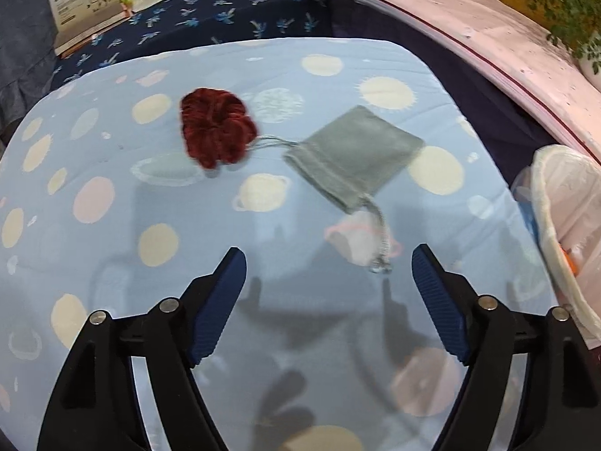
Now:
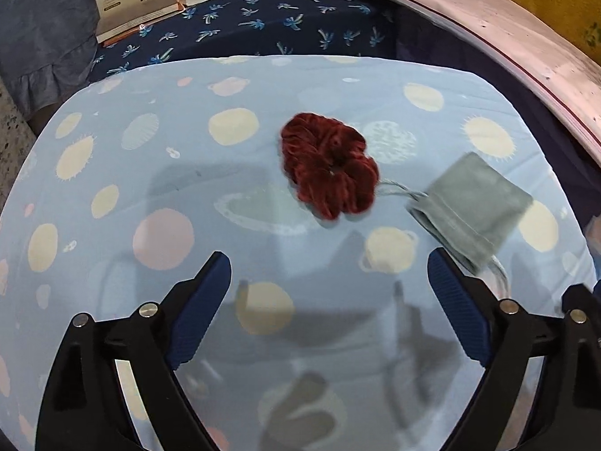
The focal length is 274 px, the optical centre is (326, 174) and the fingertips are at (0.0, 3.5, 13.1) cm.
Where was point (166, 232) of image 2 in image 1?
[96, 194]
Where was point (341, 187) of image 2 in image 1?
[214, 140]
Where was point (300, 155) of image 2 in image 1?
[187, 120]
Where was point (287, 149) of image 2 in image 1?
[183, 118]
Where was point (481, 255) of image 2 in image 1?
[351, 192]
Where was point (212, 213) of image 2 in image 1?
[129, 176]
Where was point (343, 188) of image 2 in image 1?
[215, 141]
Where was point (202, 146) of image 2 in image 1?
[126, 127]
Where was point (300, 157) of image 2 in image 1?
[187, 121]
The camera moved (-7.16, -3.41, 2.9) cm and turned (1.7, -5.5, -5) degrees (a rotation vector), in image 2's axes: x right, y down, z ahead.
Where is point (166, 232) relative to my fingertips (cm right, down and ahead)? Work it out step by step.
In image 1: (96, 194)
Lens distortion: too large to triangulate
Depth ≈ 16.4 cm
Right of the camera ≈ -11.2 cm
Down from the camera ≈ 4.0 cm
Offset = (right, down, depth) - fingertips = (-11.2, 4.0, 16.4) - (0.0, 3.5, 13.1) = (-11.2, 0.5, 3.3) cm
Between the fingers? no
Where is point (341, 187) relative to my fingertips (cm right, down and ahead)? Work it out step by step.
In image 1: (214, 140)
Lens distortion: too large to triangulate
Depth ≈ 17.0 cm
Right of the camera = (x - centre x) · depth / focal length = (341 - 326) · 17.0 / 274 = 0.9 cm
Down from the camera = (y - centre y) · depth / focal length = (187 - 174) · 17.0 / 274 = 0.8 cm
Offset = (right, down, depth) - fingertips = (0.9, 0.8, 17.0) - (0.0, 3.5, 13.1) = (0.9, -2.7, 3.9) cm
Between the fingers? no
